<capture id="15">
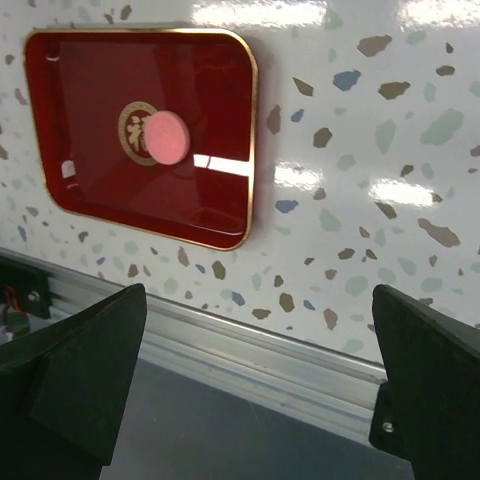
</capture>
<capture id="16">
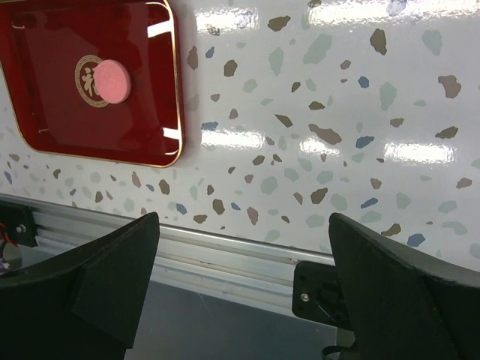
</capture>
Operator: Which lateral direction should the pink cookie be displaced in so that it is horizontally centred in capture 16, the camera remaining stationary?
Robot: Right.
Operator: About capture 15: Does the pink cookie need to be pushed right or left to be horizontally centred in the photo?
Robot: Right.
